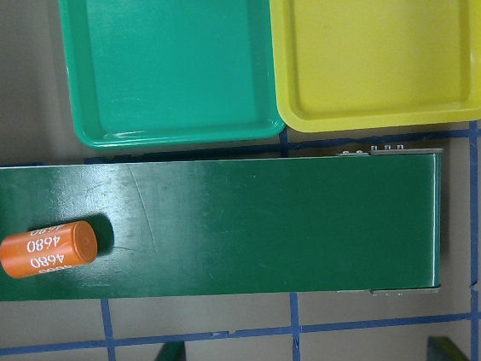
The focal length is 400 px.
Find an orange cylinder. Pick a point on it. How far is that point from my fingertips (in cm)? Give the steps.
Where the fingertips would meet: pixel (303, 347), depth ≈ 16.0 cm
Orange cylinder: pixel (63, 247), depth ≈ 40.8 cm
Ahead = object depth - fingertip depth = 40.8 - 16.0 = 24.8 cm
Right of the fingertips ≈ -22.9 cm
Down from the fingertips ≈ -1.4 cm
Total distance = √(ahead² + right² + down²) = √(24.8² + (-22.9)² + (-1.4)²) = 33.8 cm
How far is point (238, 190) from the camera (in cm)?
43.0
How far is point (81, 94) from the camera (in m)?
0.467
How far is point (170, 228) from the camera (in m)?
0.435
